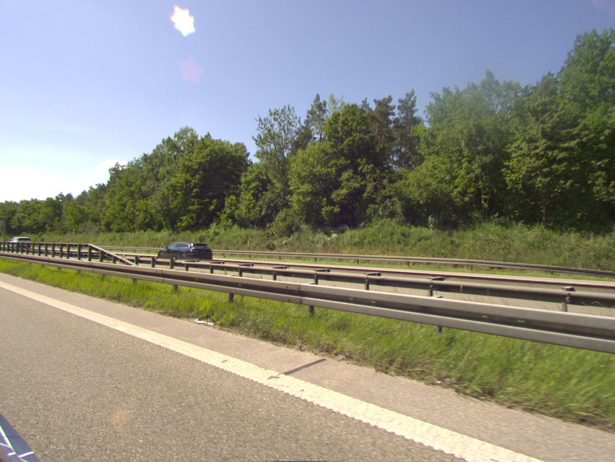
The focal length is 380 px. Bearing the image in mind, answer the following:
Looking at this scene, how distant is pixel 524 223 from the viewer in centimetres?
2805

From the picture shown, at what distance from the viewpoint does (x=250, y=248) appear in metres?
40.9

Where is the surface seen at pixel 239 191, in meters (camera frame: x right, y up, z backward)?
(-9.04, 5.07, -50.40)

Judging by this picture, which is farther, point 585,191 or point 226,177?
point 226,177

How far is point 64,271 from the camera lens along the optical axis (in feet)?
43.4

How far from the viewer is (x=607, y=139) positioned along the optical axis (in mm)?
24514

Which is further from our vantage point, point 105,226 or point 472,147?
point 105,226

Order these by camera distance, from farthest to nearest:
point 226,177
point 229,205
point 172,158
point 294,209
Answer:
point 172,158, point 226,177, point 229,205, point 294,209

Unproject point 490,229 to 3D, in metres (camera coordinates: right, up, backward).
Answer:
(12.86, 0.10, -27.28)

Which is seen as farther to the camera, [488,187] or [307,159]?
[307,159]

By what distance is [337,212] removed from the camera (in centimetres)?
3647

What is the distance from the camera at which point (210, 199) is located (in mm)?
52495

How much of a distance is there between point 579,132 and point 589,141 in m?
0.97

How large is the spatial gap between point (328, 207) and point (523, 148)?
54.4 feet

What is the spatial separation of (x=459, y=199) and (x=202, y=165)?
3588 centimetres

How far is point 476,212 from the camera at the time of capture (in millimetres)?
36435

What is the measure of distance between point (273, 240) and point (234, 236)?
6534 millimetres

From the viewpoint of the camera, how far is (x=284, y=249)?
125 feet

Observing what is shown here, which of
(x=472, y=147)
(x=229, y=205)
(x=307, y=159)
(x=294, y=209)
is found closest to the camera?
(x=472, y=147)

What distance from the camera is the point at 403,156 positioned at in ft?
172

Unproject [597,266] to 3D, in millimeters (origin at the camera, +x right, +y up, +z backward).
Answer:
(15702, -1885, -21149)

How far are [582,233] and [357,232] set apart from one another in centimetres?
1653

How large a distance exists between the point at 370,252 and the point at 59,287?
24135mm
